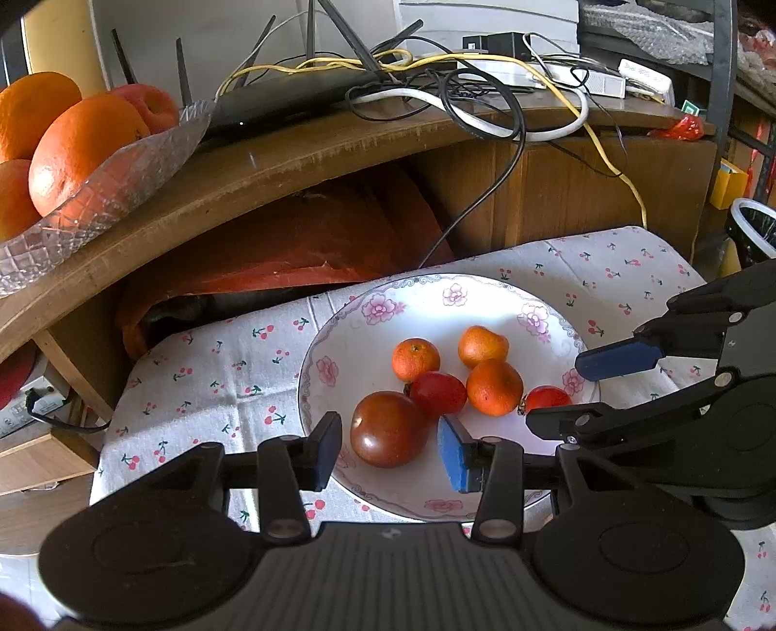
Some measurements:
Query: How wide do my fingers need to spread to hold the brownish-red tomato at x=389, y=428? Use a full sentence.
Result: For the brownish-red tomato at x=389, y=428, the width is 0.042 m.
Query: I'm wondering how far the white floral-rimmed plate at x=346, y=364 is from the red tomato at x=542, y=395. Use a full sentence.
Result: The real-world distance between the red tomato at x=542, y=395 and the white floral-rimmed plate at x=346, y=364 is approximately 0.129 m.
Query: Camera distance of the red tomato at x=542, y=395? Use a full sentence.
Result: Judging by eye, the red tomato at x=542, y=395 is 0.190 m from the camera.
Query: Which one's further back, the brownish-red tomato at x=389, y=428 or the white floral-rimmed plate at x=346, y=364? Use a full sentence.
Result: Out of the brownish-red tomato at x=389, y=428 and the white floral-rimmed plate at x=346, y=364, the one further from the camera is the white floral-rimmed plate.
